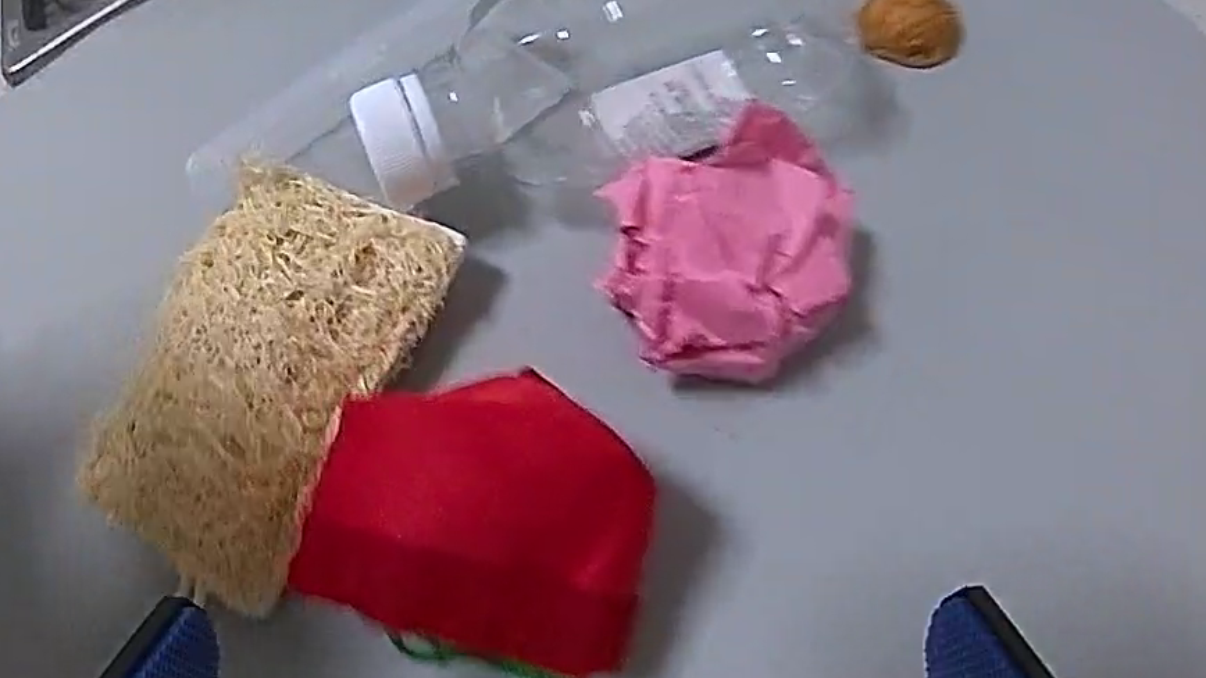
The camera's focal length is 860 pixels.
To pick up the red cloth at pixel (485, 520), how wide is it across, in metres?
~0.060 m
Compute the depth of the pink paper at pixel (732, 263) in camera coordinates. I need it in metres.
~0.176 m
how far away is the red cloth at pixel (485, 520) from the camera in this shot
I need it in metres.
~0.143 m
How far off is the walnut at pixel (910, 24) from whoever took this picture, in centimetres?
~23.5 cm
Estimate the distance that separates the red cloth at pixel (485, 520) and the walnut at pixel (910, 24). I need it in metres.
~0.200 m
